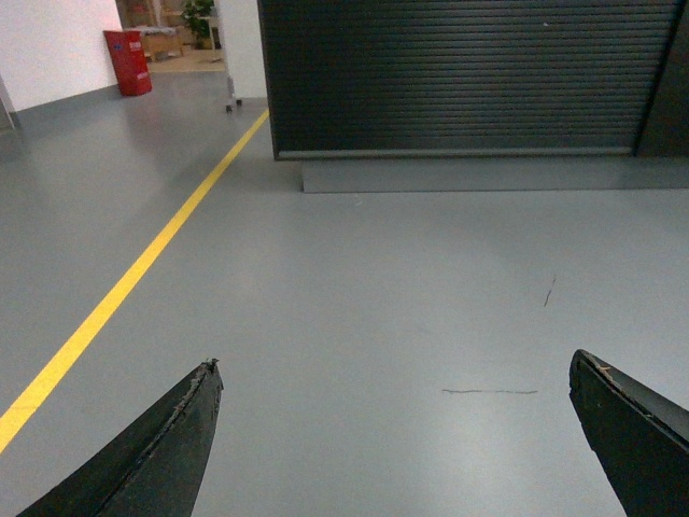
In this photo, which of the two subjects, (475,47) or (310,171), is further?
(310,171)

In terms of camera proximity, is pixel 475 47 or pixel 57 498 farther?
pixel 475 47

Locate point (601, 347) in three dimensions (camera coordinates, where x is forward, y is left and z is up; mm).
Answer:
(949, -546, -176)

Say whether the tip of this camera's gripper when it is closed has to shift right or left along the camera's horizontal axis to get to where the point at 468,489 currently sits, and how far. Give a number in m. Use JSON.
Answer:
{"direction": "right", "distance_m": 0.174}

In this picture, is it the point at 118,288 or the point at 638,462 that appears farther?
the point at 118,288

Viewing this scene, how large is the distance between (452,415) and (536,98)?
1231 mm

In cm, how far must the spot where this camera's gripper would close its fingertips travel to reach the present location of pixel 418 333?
92.2

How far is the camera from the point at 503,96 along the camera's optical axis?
1.526 metres

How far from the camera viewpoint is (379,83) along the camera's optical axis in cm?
150.6

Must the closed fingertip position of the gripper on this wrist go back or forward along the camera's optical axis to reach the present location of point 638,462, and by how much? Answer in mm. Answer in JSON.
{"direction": "back", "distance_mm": 22}

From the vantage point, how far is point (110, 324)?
40.99 inches

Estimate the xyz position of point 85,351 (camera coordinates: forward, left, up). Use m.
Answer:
(0.962, 0.601, -0.188)

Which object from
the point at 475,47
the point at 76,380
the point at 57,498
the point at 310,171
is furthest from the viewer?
the point at 310,171

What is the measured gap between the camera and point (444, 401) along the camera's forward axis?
0.832 meters

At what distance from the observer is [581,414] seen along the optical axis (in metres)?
0.095

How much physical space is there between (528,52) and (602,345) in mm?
1036

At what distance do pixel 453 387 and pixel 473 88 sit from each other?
3.638 ft

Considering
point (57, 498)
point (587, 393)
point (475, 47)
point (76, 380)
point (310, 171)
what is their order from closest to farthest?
1. point (57, 498)
2. point (587, 393)
3. point (76, 380)
4. point (475, 47)
5. point (310, 171)

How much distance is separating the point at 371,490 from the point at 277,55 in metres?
1.362

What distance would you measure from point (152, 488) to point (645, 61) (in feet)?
6.202

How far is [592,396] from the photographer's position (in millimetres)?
90

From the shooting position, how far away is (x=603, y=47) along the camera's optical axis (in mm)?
1449

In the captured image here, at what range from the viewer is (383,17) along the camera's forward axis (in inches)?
55.36

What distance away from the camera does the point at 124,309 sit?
109.1cm

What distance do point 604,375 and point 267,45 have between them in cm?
158.6

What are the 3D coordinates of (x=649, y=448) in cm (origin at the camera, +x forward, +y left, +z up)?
(7.6, -5.2, -3.2)

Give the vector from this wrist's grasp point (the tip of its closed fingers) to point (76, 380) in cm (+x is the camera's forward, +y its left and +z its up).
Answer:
(79.3, 58.5, -21.3)
